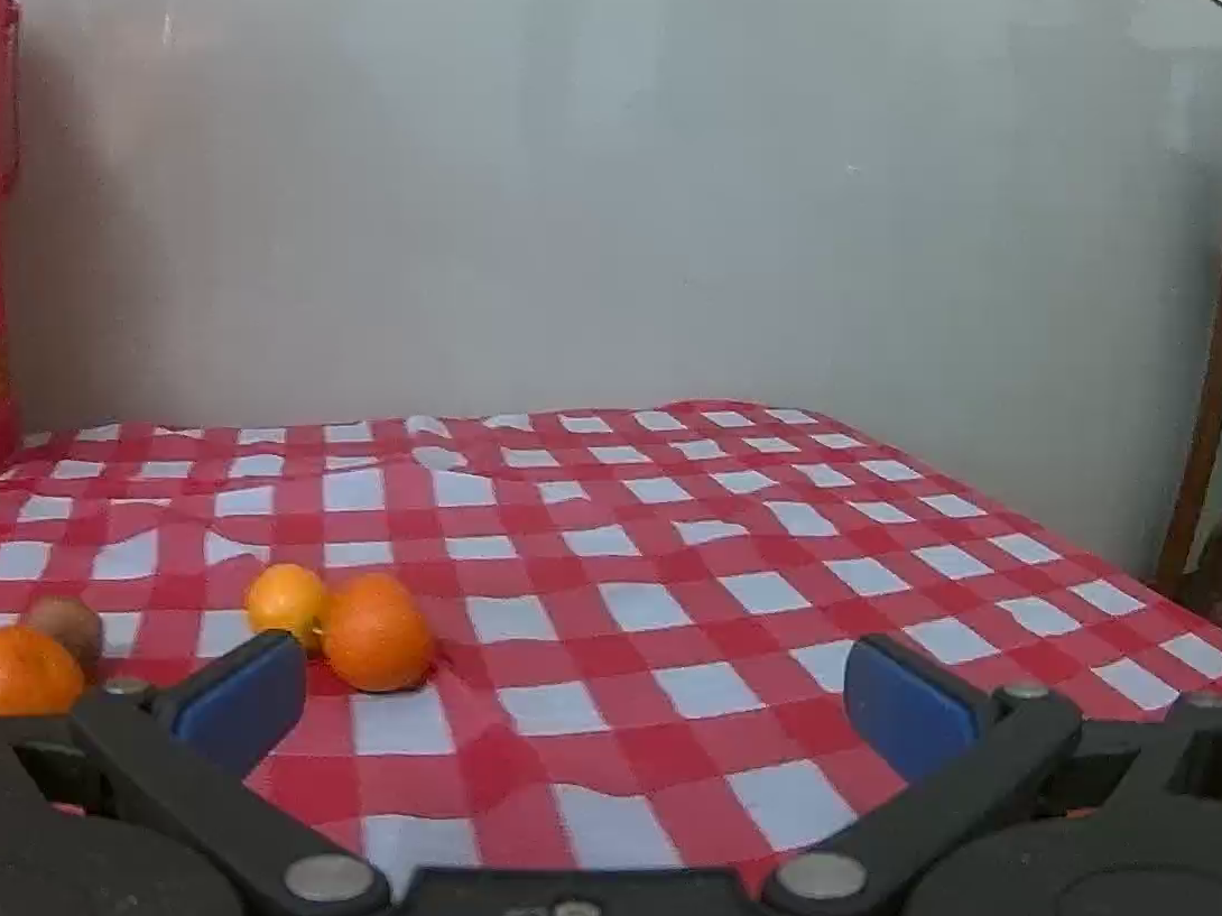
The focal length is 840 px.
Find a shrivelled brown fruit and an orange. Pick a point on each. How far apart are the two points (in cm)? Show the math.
Shrivelled brown fruit: at (61, 619), depth ≈ 23.4 cm
Orange: at (378, 639), depth ≈ 25.1 cm
Offset across the image ≈ 10.9 cm
Depth offset = 25.1 - 23.4 = 1.7 cm
Total distance = sqrt(offset across the image^2 + depth offset^2) = sqrt(10.9^2 + 1.7^2) = 11.0 cm
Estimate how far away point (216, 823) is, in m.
0.062
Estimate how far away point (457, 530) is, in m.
0.388
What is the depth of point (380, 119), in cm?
51.1
